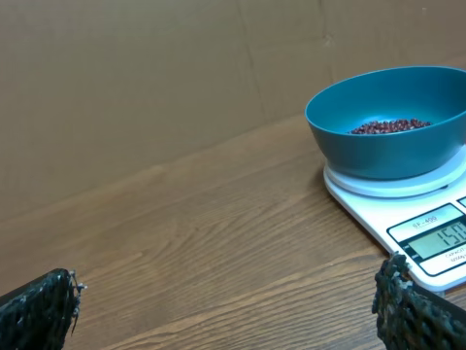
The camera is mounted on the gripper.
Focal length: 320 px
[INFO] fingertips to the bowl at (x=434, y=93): 373 millimetres
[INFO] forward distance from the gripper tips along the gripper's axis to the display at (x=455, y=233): 143 millimetres
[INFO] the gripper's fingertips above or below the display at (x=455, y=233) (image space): below
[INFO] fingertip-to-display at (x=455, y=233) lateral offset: right: 190 millimetres
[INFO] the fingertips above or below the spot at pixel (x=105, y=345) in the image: above
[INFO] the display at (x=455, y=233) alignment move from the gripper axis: right: 190 millimetres and down: 87 millimetres
